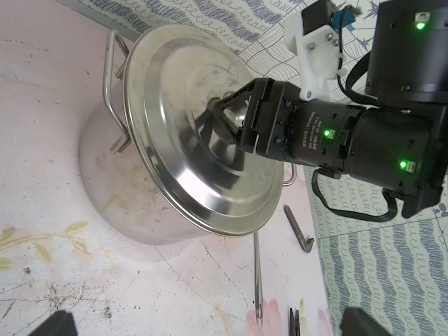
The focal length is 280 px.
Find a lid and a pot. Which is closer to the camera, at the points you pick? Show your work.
Lid: at (222, 186), depth ≈ 31.6 cm
Pot: at (175, 186), depth ≈ 28.1 cm
Depths: 28.1 < 31.6
Closer: pot
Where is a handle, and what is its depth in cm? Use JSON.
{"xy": [106, 91], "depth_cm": 25.1}
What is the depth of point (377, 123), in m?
0.209
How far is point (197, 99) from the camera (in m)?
0.328
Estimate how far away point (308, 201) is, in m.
0.800
